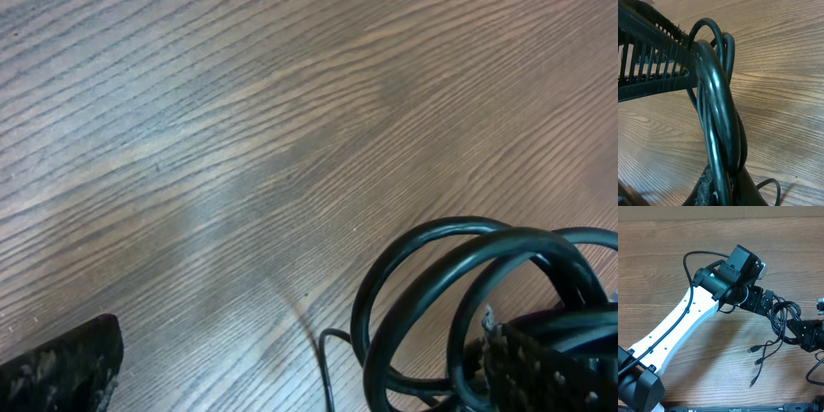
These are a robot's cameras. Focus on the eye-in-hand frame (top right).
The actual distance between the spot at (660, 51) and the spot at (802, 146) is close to 24 centimeters.
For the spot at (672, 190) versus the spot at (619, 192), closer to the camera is the spot at (672, 190).
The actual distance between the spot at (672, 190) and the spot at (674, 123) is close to 16 centimeters.
